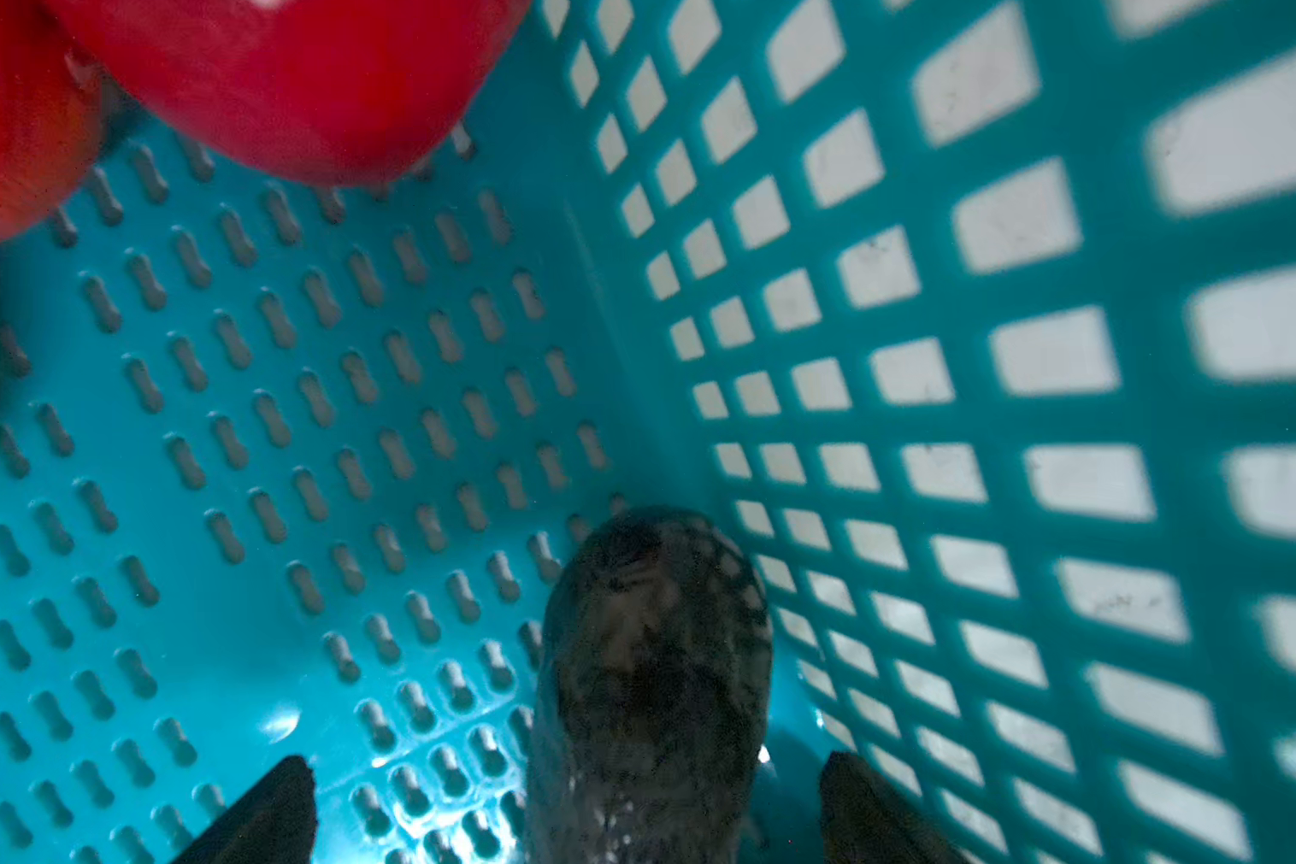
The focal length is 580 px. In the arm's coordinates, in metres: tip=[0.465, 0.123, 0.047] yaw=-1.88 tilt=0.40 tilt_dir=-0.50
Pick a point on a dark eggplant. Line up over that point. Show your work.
Dark eggplant: at (653, 673)
Where the gripper would land: (564, 791)
Error right in the picture ≈ 0.012 m
Error up in the picture ≈ 0.023 m
Picture right, in the arm's axes = (cos(yaw), sin(yaw)) = (cos(-1.88), sin(-1.88)) = (-0.304, -0.953)
Picture up, in the arm's axes = (-sin(yaw), cos(yaw)) = (0.953, -0.304)
Move = error right × picture right + error up × picture up = 0.012 × (-0.304, -0.953) + 0.023 × (0.953, -0.304) = (0.018, -0.018) m
New position = tip + move = (0.465, 0.123) + (0.018, -0.018) = (0.483, 0.105) m
Distance to move = √(0.018² + (-0.018)²) = 0.025 m
Lined up to begin with (within 0.02 m)? 0.025 ≥ 0.02, so no
